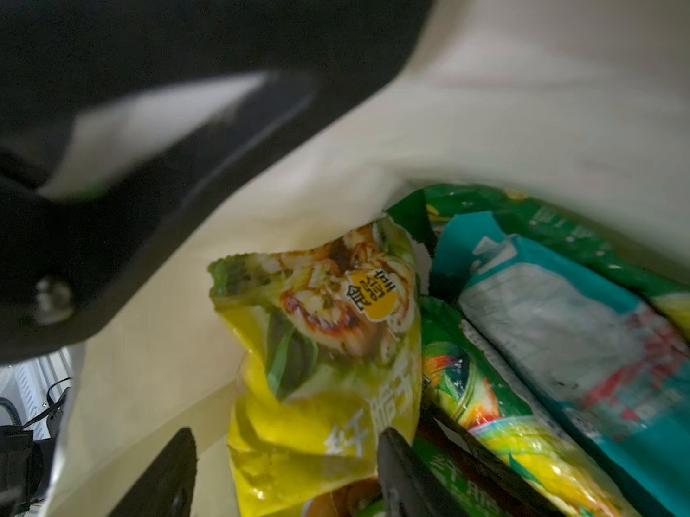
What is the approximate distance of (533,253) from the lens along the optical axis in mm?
126

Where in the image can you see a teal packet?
(583, 359)

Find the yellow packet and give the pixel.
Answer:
(318, 368)

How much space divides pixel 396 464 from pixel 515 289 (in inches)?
3.11

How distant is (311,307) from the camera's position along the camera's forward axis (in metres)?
0.109

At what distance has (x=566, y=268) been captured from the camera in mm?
123

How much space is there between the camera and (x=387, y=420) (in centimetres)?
11.2

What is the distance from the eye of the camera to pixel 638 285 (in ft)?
0.394

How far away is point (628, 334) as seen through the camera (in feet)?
0.378

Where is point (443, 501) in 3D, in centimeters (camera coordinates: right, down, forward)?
(1.9, 4.6, 6.7)

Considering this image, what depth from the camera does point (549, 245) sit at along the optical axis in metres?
0.131

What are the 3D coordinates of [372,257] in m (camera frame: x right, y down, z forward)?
(0.010, 0.000, 0.131)

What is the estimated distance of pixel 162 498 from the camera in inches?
2.45
